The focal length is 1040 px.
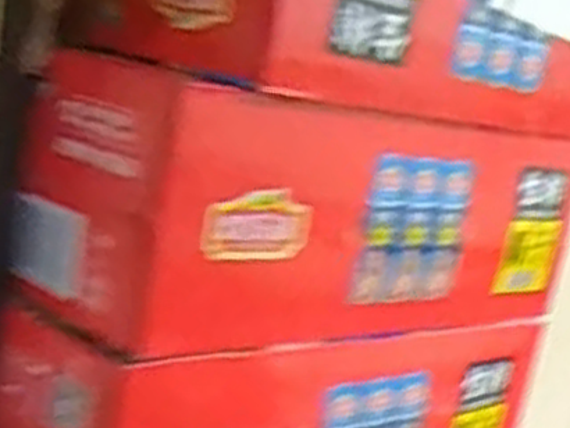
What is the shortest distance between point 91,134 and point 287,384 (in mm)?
175

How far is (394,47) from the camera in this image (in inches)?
22.53

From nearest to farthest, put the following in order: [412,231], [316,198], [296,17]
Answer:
[296,17] → [316,198] → [412,231]

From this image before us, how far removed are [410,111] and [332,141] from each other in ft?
0.207

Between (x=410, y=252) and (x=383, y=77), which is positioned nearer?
(x=383, y=77)

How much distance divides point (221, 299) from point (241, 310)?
16mm

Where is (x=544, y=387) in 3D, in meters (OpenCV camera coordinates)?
(0.406, 0.270, 1.598)

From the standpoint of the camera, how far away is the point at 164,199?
1.633ft

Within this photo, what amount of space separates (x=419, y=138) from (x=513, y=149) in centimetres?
10.0

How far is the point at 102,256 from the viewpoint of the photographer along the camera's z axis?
0.536 meters

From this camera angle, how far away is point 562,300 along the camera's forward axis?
1.572m

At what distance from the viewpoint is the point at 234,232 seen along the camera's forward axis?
1.745ft

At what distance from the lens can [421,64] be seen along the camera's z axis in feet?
1.948

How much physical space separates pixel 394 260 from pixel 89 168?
0.647ft

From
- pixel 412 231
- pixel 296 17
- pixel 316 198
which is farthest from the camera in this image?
pixel 412 231

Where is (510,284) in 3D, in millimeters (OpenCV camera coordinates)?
(161, 50, 737)

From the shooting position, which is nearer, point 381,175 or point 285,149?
point 285,149

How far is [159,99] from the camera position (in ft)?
1.615

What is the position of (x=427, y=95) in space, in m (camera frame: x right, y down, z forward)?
(0.082, -0.068, 0.605)

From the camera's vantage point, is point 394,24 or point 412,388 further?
point 412,388

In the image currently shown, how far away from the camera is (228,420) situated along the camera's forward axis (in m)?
0.557

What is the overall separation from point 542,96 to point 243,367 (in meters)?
0.279

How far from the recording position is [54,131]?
1.765 feet
